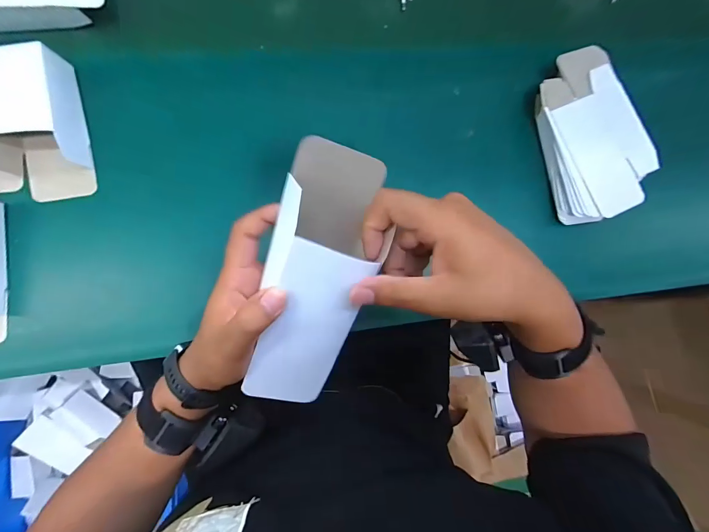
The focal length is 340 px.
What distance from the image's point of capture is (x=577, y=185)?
413 mm

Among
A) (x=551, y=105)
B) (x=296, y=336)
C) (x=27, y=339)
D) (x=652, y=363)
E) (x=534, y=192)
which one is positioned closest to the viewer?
(x=296, y=336)

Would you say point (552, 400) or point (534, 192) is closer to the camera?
point (552, 400)

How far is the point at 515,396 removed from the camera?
0.353 metres

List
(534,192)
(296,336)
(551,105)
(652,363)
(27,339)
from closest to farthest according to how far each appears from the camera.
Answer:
(296,336)
(27,339)
(551,105)
(534,192)
(652,363)

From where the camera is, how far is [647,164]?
0.410 m

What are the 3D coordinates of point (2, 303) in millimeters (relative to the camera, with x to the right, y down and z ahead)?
(-354, 38, 344)

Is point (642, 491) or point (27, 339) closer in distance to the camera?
point (642, 491)

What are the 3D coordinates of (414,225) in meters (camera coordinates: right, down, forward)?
(0.038, -0.026, 0.217)

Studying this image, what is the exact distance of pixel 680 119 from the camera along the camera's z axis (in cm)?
67.5

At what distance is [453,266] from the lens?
8.52 inches

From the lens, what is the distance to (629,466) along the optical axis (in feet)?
0.941

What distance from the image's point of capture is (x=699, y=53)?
24.94 inches

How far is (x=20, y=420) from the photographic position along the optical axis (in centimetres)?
73.6

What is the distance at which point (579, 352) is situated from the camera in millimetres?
255

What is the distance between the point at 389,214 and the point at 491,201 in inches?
13.54

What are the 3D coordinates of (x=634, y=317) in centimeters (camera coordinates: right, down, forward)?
(68.7, 12.6, 84.1)

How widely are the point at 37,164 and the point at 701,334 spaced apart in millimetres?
1095

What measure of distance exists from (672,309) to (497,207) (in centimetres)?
55.4

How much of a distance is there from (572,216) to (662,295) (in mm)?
546

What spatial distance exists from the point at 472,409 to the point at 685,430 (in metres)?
0.460

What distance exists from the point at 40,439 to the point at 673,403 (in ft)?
4.430

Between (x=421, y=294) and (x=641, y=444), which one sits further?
(x=641, y=444)
